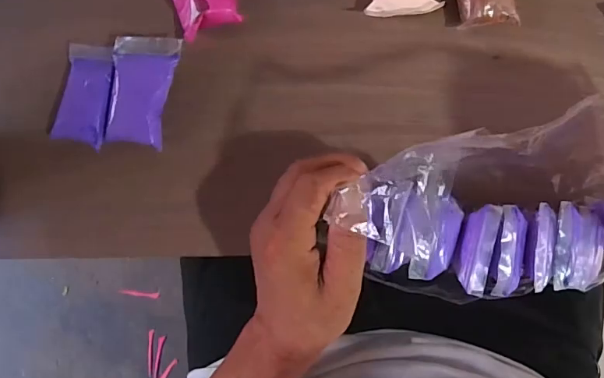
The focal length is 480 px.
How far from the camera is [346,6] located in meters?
0.331

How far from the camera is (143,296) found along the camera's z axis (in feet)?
3.270

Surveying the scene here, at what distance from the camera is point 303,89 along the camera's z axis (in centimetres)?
33.2

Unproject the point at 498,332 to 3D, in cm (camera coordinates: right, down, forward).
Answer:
(16.5, 12.5, 37.5)

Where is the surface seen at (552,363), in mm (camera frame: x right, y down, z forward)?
(220, 161, 369)

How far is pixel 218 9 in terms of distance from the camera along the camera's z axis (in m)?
0.315

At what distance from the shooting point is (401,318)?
40.1 centimetres

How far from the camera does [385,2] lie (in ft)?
1.026

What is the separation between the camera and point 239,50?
0.336 meters

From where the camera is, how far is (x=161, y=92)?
0.319m

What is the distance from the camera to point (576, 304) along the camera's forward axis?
386 mm
